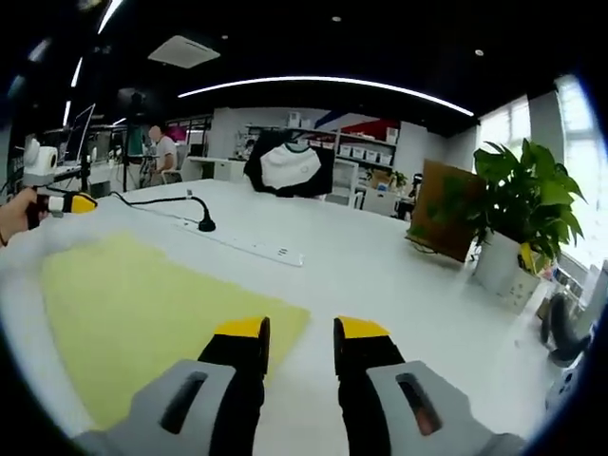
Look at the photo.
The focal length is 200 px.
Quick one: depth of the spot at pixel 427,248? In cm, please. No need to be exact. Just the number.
50
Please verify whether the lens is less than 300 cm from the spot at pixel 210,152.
No
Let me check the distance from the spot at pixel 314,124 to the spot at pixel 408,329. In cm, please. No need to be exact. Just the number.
549
